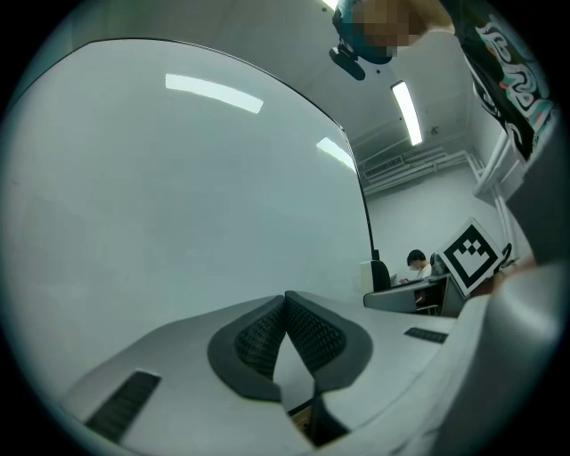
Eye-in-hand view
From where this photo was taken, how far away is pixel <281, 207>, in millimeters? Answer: 202 millimeters
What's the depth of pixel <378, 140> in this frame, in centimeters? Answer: 213.3 centimeters
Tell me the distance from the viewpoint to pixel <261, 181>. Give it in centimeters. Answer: 19.1 centimeters
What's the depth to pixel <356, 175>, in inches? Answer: 17.2 inches
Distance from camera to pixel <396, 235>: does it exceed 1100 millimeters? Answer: yes
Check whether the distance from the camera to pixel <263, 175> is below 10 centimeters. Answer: no
